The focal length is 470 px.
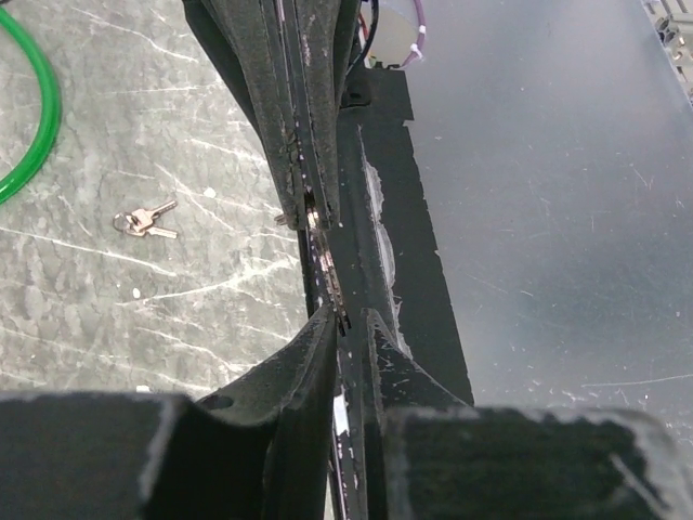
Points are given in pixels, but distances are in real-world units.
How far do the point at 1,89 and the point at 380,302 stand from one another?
1.272 ft

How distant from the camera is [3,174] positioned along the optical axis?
0.401 m

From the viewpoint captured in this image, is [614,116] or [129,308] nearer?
[129,308]

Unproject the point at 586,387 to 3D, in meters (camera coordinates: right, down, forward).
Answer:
(0.214, 0.114, 0.404)

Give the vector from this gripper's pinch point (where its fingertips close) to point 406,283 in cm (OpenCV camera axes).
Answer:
(5.2, 0.2, 26.5)

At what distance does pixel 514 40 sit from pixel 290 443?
24.04 inches

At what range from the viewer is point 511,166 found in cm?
48.3

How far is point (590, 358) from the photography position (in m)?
0.416

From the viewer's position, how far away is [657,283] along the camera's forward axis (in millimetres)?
459

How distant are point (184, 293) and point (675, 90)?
0.633 meters

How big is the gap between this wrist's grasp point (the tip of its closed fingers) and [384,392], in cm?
7.0

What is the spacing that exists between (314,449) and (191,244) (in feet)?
1.121

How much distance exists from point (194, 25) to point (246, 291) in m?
0.277

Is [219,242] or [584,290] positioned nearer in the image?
[219,242]

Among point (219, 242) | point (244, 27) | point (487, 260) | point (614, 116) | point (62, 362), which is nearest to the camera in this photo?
point (244, 27)

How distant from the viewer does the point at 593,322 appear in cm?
43.0

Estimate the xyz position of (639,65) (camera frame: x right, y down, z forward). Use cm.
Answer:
(37.7, -25.0, 58.0)

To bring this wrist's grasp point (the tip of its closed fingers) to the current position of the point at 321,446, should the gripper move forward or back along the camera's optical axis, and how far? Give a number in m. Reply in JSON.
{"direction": "back", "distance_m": 0.052}

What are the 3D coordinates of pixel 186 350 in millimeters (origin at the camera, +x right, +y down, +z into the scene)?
(-124, 71, 370)

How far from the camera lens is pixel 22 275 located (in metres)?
0.373

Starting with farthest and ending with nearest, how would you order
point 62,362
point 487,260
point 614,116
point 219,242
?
point 614,116, point 487,260, point 219,242, point 62,362

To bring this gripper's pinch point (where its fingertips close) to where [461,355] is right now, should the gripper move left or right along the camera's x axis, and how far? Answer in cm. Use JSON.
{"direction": "right", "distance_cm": 9.8}

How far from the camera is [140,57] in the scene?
1.524ft

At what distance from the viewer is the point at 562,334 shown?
0.420 metres

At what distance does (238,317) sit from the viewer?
386 millimetres

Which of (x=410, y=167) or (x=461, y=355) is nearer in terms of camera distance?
(x=461, y=355)

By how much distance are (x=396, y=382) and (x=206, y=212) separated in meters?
0.361
